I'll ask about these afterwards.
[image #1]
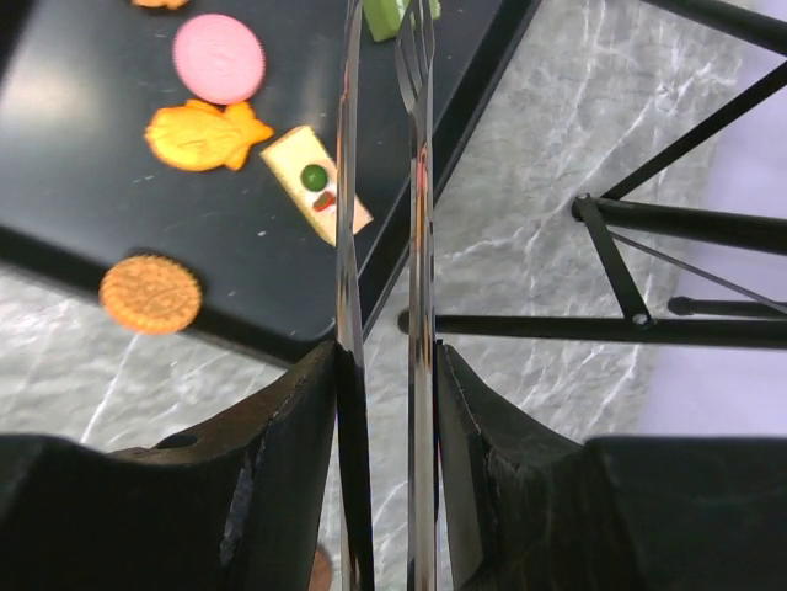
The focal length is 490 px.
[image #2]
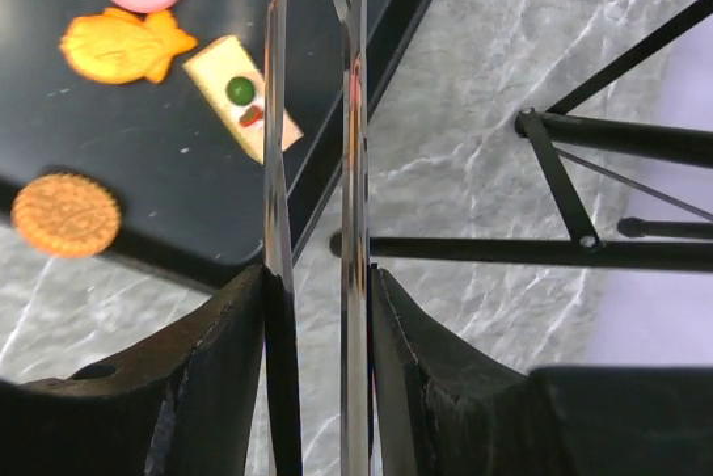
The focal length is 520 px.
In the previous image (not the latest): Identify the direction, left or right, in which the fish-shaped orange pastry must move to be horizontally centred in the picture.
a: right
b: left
a

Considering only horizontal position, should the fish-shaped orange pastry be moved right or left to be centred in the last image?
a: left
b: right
b

